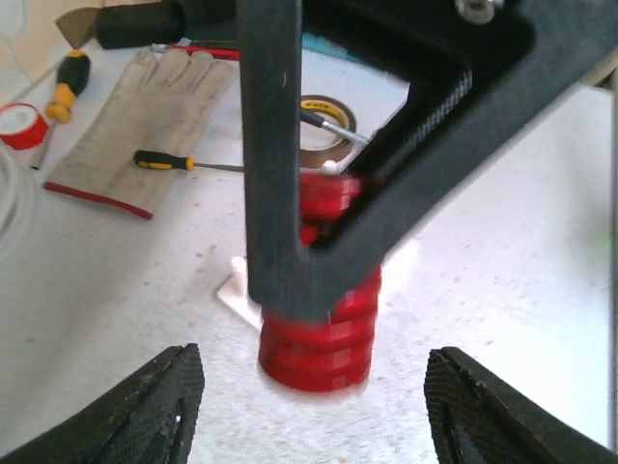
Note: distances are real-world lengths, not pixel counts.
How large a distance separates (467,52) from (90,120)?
496 mm

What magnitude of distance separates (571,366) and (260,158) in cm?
37.5

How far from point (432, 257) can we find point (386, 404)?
14.7cm

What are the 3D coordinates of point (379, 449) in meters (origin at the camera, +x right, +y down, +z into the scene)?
(0.050, 0.167, 0.293)

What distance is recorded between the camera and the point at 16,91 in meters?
0.459

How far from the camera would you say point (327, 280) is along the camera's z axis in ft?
0.237

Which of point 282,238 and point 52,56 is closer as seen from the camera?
point 282,238

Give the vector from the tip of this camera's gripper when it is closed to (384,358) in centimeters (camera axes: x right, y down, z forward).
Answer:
(6.0, 7.2, 23.2)

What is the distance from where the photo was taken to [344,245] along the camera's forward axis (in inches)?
2.73

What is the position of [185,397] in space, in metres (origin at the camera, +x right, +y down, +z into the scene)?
(-0.030, 0.038, 0.087)

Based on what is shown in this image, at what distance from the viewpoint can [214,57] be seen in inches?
20.15

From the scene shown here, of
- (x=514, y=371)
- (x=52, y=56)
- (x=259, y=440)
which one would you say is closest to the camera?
(x=259, y=440)

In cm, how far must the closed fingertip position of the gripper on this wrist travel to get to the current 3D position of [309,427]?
23.6

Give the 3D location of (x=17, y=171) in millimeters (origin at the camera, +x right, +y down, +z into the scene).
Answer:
(-301, -66, 376)

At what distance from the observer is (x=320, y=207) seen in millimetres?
69

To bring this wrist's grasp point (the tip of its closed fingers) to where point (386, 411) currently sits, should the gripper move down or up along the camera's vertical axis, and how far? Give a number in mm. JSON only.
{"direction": "down", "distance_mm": 109}

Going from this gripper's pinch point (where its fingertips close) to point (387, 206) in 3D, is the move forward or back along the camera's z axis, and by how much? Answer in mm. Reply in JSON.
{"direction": "back", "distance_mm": 28}

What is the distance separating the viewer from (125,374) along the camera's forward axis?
0.312m

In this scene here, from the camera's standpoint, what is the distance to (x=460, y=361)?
3.32 inches

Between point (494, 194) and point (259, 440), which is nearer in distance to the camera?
point (259, 440)

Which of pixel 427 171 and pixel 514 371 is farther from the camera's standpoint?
pixel 514 371

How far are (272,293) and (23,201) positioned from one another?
42.4 centimetres

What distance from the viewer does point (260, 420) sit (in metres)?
0.301

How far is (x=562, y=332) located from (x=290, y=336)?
0.354 meters

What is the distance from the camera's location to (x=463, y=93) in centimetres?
6.2

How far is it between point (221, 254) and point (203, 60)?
0.964 feet

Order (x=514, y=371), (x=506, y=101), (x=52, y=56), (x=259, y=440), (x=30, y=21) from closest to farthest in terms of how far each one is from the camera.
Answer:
(x=506, y=101), (x=259, y=440), (x=514, y=371), (x=30, y=21), (x=52, y=56)
